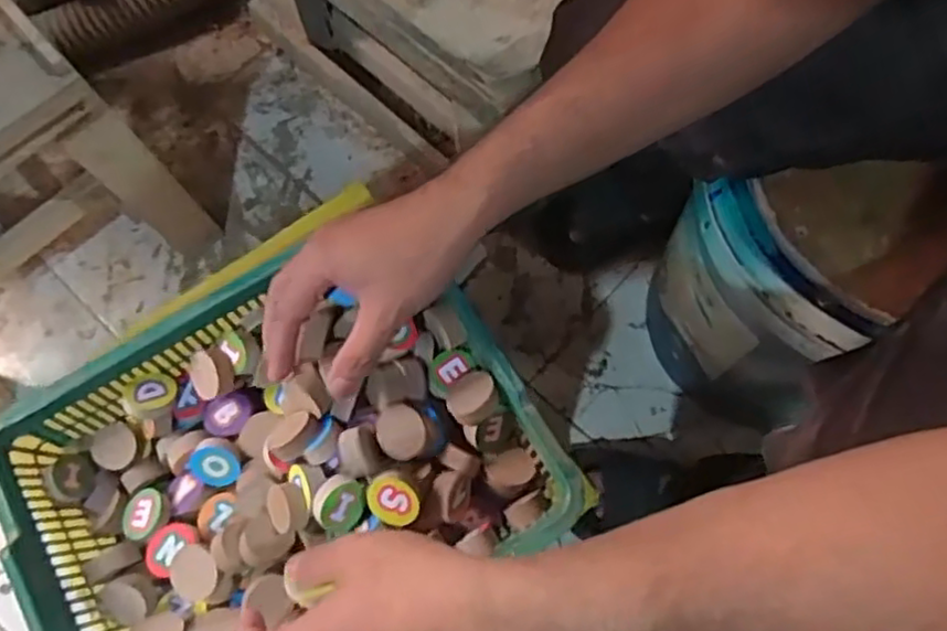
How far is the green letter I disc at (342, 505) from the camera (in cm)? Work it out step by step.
Edge pixels: (338, 474), (338, 535)
Actual span ≈ 3.5 cm
Span in the image = 535 − 474 = 61 px
Focal length ≈ 720 px
Depth = focal length × actual span ÷ span in the image = 720 × 3.5 ÷ 61 = 41.3 cm
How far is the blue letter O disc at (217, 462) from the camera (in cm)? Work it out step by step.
Edge pixels: (185, 464), (242, 464)
Actual span ≈ 3.6 cm
Span in the image = 242 − 185 = 57 px
Depth = focal length × actual span ÷ span in the image = 720 × 3.6 ÷ 57 = 45.5 cm
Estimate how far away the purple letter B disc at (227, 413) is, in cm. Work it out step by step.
Edge pixels: (204, 410), (257, 410)
Actual span ≈ 3.4 cm
Span in the image = 257 − 204 = 53 px
Depth = focal length × actual span ÷ span in the image = 720 × 3.4 ÷ 53 = 46.2 cm
